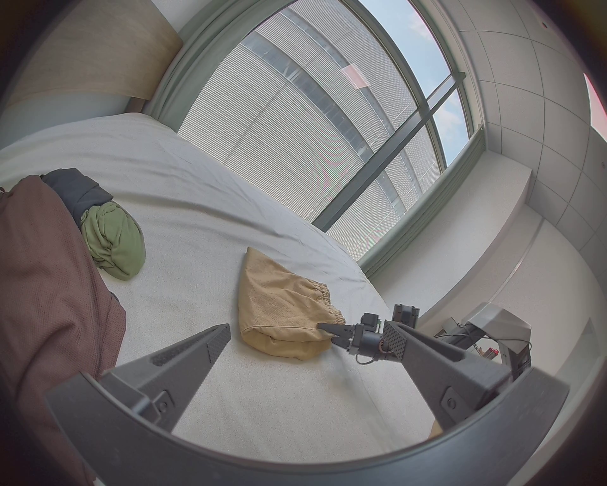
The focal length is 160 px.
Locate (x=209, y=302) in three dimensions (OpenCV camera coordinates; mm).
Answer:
(-160, 101, 247)

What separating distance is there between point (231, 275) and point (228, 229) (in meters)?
0.16

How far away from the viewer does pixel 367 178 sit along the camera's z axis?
1315 mm

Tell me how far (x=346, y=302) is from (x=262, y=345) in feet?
1.55

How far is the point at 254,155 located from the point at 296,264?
895 mm

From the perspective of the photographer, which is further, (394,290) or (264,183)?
(394,290)

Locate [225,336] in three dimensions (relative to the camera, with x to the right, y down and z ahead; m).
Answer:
(-0.047, 0.056, 0.084)

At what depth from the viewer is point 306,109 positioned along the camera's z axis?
96.2 centimetres

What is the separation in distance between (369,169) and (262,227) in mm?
1189

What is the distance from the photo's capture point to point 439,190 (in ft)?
4.95

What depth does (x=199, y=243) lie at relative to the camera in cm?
32.3

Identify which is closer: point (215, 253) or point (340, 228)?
point (215, 253)

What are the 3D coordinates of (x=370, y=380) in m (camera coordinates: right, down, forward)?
(0.182, 0.373, 0.346)

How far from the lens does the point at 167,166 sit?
1.361ft

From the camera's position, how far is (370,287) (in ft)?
3.81

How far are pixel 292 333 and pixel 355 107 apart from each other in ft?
4.99

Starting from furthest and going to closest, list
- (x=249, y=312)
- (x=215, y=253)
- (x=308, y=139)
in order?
(x=308, y=139) > (x=215, y=253) > (x=249, y=312)

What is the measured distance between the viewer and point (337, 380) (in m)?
0.29

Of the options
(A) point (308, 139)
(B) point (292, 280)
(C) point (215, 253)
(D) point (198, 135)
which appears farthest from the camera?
(A) point (308, 139)

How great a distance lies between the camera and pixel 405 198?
1.64 m

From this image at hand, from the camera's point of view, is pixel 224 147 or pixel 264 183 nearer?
pixel 224 147

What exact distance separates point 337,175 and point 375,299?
1.04 metres

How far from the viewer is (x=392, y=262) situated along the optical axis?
192.7cm
